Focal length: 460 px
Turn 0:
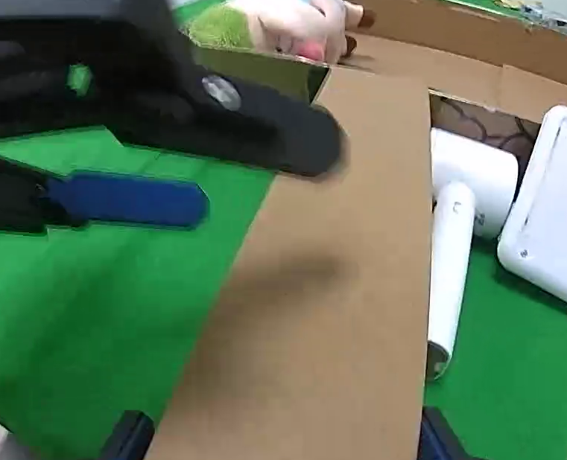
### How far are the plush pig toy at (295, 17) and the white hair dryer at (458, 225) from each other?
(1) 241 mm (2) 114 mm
1

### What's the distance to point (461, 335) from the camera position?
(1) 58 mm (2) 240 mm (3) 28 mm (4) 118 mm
2

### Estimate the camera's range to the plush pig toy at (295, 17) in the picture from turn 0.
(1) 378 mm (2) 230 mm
1

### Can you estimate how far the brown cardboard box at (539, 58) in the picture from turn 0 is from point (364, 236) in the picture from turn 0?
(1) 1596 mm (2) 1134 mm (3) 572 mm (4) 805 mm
3

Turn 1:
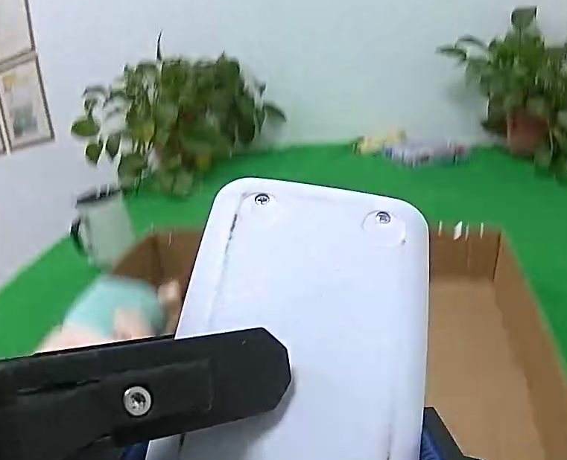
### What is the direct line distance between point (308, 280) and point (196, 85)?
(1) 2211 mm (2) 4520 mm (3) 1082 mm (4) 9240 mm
3

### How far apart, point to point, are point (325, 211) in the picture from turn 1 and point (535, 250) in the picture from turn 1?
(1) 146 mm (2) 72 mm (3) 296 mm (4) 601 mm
4

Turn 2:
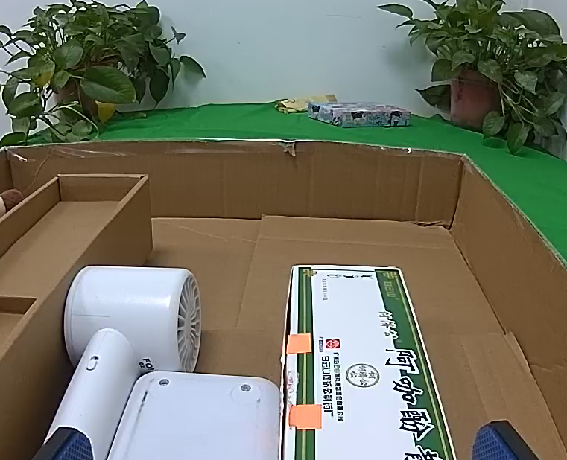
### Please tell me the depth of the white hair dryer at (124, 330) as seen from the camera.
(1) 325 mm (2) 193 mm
2

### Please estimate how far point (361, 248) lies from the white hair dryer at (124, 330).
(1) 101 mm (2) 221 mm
2

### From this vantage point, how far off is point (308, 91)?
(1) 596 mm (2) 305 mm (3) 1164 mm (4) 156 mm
3

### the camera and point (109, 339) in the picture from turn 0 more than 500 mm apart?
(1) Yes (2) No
2

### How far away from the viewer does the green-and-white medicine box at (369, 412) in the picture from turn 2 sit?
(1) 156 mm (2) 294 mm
1

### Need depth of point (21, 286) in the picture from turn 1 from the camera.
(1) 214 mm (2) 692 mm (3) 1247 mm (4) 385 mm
2

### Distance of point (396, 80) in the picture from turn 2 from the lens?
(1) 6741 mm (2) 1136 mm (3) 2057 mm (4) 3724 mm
2

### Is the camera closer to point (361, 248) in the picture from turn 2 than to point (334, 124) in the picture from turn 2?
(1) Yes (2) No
1

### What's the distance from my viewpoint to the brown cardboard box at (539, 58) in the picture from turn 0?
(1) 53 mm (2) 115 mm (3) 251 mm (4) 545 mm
4

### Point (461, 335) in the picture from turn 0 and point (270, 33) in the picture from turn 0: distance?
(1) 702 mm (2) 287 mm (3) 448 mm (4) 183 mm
2

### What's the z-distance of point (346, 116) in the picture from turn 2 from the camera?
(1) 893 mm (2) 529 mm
1

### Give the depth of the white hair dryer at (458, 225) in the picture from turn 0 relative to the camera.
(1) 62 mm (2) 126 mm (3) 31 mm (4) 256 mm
4

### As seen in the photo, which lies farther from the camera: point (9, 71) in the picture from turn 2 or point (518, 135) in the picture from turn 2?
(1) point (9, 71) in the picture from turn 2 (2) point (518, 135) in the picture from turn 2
1

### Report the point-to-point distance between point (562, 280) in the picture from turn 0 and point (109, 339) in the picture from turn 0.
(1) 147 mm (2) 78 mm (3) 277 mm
3

